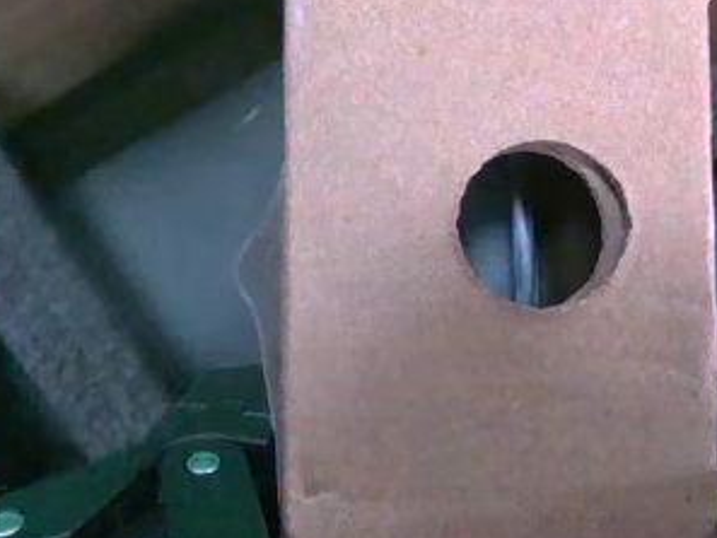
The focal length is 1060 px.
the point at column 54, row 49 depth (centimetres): 47
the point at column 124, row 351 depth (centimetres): 43
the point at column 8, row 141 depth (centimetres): 53
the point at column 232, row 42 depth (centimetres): 55
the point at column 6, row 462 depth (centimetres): 51
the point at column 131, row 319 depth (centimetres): 54
